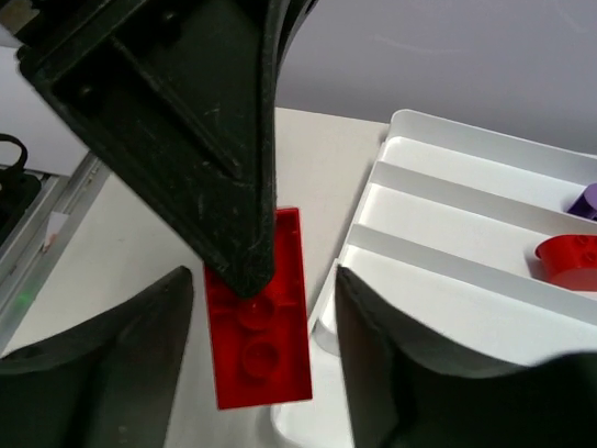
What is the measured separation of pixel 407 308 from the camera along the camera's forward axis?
13.97 inches

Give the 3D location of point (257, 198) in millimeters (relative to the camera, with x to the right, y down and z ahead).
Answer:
(-12, -8, 129)

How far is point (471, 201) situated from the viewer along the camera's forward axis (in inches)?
16.02

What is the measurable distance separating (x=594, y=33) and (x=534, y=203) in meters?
0.17

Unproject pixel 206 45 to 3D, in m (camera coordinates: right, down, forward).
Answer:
(-0.026, -0.051, 0.123)

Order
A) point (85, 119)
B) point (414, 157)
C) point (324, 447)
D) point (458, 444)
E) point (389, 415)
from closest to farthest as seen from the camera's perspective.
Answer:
point (458, 444) → point (389, 415) → point (85, 119) → point (324, 447) → point (414, 157)

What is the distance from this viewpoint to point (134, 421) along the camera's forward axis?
0.297 feet

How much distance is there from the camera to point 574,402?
0.04 m

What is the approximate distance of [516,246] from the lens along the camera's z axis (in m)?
0.40

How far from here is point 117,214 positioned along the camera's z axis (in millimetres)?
406

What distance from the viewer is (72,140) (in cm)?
45.6

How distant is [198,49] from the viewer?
12.2 centimetres

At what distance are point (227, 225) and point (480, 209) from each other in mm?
343

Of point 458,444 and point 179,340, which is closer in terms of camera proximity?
point 458,444

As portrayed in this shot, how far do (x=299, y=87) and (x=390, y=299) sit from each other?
0.29m

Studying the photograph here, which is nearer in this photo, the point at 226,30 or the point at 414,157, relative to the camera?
the point at 226,30

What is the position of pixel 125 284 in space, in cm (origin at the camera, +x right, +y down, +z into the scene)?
(-14.9, 5.2, 36.2)

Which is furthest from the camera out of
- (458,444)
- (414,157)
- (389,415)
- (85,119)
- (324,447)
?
(414,157)

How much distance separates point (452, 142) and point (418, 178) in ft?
0.27

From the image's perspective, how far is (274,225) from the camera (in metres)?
0.13

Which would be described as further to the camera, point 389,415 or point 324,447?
point 324,447

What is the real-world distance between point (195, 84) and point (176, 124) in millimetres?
13

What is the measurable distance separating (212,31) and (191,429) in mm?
270
